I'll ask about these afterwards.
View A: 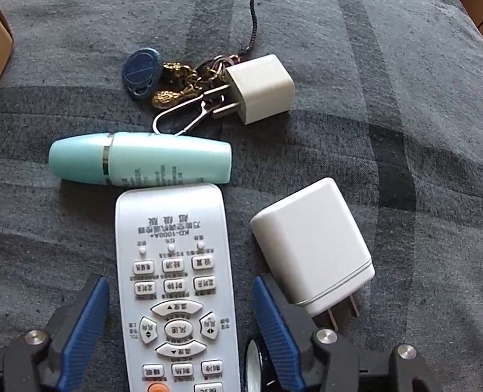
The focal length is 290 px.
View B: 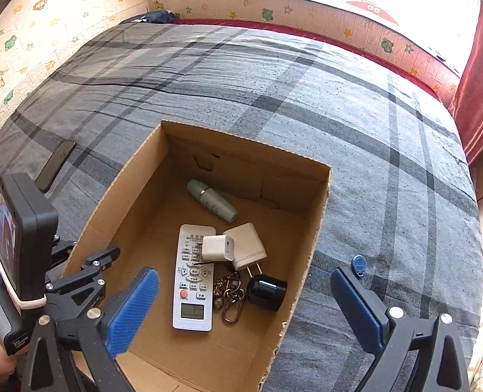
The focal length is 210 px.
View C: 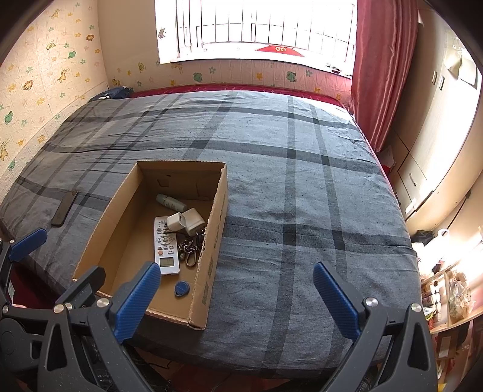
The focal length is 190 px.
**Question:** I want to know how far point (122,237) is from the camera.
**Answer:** 13.7 in, roughly.

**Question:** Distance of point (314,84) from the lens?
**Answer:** It's 41.5 in away.

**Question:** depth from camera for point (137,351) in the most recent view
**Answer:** The depth is 9.5 in.

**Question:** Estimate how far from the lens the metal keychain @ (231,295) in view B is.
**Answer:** Maybe 9.4 in.

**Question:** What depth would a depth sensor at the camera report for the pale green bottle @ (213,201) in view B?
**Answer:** 11.3 in or so.

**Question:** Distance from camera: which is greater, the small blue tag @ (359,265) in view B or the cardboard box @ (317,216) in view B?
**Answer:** My answer is the small blue tag.

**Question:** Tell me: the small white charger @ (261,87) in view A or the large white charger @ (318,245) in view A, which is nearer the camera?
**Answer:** It's the large white charger.

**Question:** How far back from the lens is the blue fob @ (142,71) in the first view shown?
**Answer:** I'd estimate 5.9 in.

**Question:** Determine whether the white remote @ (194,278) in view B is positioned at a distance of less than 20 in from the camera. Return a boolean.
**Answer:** true

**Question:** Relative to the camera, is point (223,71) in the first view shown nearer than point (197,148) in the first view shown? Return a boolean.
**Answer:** false

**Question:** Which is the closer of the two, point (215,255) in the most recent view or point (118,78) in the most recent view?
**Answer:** That would be point (215,255) in the most recent view.

